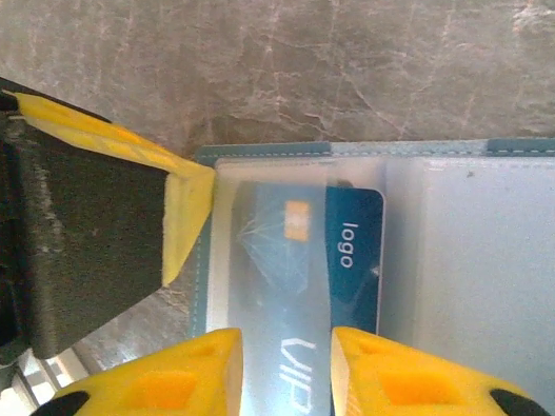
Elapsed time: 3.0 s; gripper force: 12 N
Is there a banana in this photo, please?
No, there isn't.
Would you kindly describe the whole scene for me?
An open holder with clear plastic pockets and blue-grey stitched edging lies on a grey-brown, marble-like surface. A blue card printed with white text is partly tucked into the left pocket. Yellow gripper fingers show at the bottom, and a dark object with a yellow edge is on the left.
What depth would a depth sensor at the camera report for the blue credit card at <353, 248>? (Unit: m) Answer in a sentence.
The camera is separated from the blue credit card at <353, 248> by 0.107 metres.
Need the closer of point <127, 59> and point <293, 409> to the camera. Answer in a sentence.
Between point <127, 59> and point <293, 409>, the one that comes first in depth is point <293, 409>.
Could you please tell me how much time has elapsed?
3.0 s
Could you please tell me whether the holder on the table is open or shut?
It is open.
